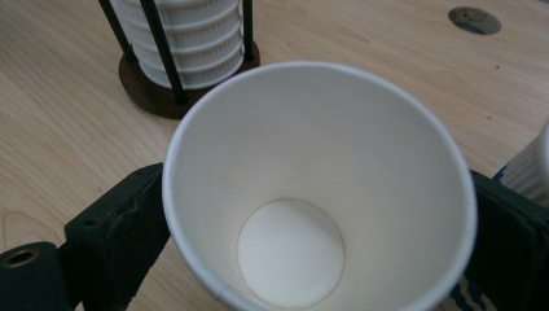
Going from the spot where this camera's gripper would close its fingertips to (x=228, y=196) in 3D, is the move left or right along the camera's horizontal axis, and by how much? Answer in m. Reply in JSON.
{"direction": "left", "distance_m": 0.026}

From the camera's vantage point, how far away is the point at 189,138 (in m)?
0.08

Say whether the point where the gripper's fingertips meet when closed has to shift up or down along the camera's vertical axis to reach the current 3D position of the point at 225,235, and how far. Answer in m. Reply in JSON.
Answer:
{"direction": "down", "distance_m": 0.024}

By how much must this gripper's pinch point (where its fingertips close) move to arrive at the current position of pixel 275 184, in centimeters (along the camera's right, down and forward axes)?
(-0.8, 0.6, 1.2)

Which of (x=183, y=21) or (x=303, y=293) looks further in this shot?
(x=183, y=21)

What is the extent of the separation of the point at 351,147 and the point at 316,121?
0.050 feet

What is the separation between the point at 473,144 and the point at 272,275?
170mm

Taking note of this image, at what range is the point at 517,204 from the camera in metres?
0.06

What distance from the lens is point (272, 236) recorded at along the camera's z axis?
0.416ft

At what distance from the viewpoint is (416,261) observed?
0.237ft

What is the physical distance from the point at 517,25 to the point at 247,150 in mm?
327

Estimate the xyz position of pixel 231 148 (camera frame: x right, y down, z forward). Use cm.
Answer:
(-1.4, -0.2, 9.4)

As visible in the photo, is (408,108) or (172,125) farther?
(172,125)

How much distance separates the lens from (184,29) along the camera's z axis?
15.8 centimetres

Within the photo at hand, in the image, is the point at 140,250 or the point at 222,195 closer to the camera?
the point at 140,250

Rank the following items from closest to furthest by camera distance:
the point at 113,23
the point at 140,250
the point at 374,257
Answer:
the point at 140,250 → the point at 374,257 → the point at 113,23

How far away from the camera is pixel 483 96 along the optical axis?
8.62 inches

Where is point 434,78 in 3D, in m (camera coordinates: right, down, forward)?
(0.131, -0.063, 0.229)

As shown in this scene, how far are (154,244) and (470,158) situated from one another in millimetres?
200

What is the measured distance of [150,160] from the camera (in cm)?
18.0

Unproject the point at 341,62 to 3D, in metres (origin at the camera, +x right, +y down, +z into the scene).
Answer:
(0.057, -0.078, 0.237)

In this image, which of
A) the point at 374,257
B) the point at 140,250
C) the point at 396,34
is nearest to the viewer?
the point at 140,250

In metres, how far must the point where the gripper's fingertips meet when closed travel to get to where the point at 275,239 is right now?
0.04

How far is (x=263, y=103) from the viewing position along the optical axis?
0.303 feet

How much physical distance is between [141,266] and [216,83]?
152mm

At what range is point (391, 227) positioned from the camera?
8.9 centimetres

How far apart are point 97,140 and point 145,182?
142 mm
